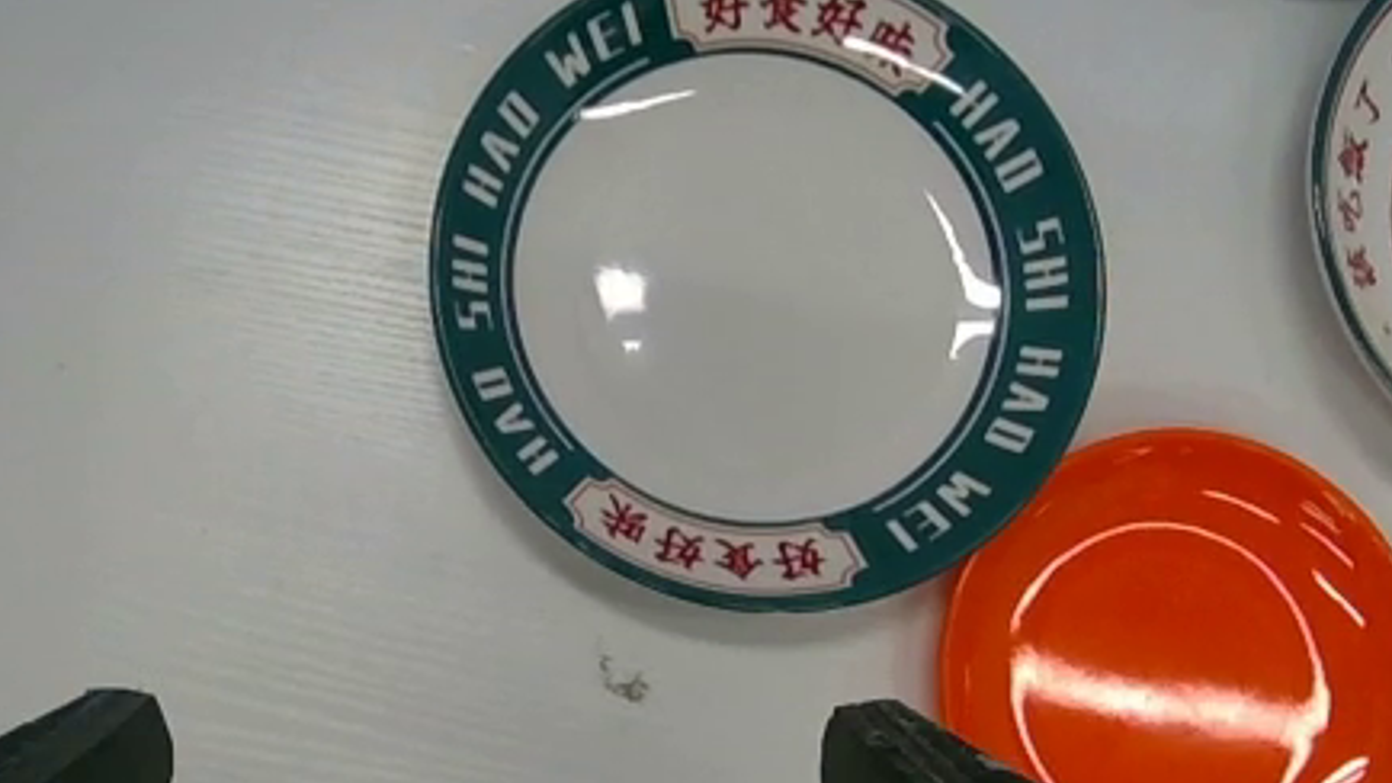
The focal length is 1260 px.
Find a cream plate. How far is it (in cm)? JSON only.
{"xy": [774, 264], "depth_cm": 38.5}
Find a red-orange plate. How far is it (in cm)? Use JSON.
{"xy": [1194, 643], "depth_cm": 37.2}
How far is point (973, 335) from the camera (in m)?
0.385
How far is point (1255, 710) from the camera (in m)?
0.370
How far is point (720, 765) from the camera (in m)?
0.372
